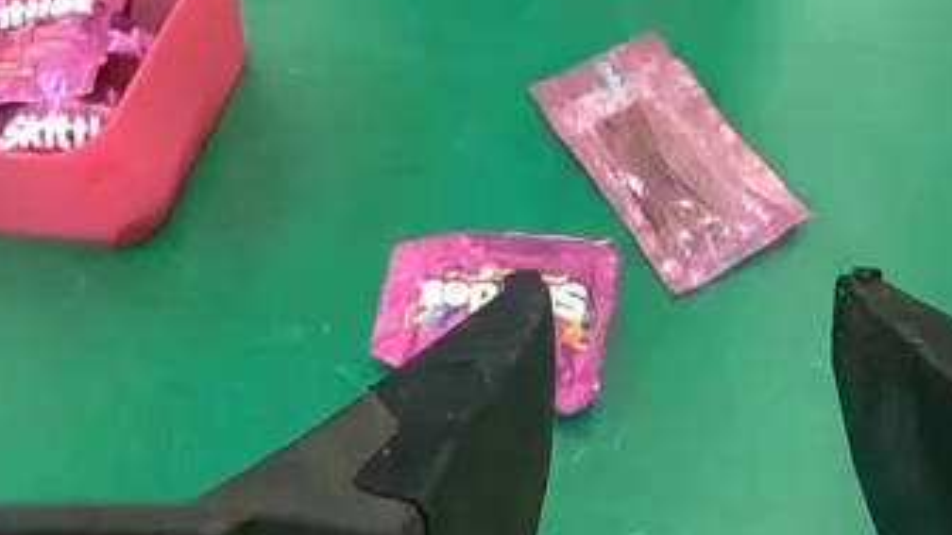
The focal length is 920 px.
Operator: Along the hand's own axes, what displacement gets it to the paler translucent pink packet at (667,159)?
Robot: right: 0.010 m, down: 0.072 m and forward: 0.245 m
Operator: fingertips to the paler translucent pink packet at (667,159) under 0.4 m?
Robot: yes
